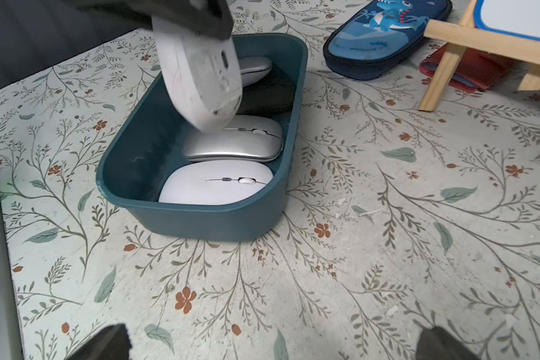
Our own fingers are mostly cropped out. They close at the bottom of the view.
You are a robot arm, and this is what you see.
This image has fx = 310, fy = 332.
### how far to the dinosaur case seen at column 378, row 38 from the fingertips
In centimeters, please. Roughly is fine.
38cm.

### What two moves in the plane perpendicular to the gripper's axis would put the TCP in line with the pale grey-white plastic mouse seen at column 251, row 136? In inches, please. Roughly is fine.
Left: 1in / down: 1in.

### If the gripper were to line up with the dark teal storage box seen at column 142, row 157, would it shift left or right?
Left.

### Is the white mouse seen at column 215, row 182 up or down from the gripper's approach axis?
Down.

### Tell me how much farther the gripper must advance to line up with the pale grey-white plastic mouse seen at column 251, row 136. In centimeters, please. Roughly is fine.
23cm.

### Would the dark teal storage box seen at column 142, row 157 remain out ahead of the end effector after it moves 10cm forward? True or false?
True.

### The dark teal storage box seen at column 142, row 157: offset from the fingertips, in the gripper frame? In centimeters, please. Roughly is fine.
Left: 13cm / down: 4cm / forward: 21cm.

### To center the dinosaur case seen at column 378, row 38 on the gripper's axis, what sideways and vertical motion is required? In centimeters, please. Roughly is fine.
Right: 13cm / up: 5cm.

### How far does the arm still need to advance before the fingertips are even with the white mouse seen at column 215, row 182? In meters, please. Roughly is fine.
0.18m.

